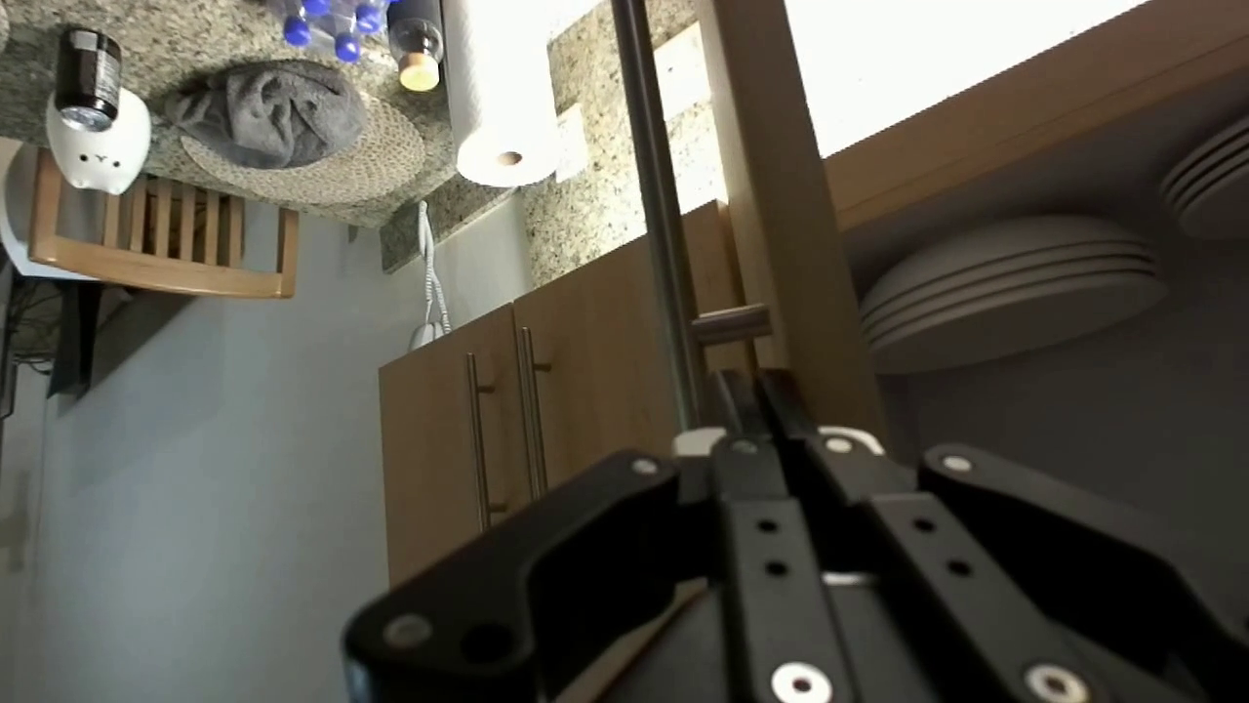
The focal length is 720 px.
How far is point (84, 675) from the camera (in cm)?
256.7
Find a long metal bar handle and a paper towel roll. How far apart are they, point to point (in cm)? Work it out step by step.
Long metal bar handle: pixel (479, 389), depth: about 76.6 cm
Paper towel roll: pixel (501, 96), depth: about 99.0 cm
Offset across the image: about 39.4 cm
Depth offset = 99.0 - 76.6 = 22.4 cm
Straight-line distance = sqrt(offset across the image^2 + depth offset^2) = sqrt(39.4^2 + 22.4^2) = 45.3 cm
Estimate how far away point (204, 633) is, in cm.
197.3
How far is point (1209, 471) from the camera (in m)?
0.593
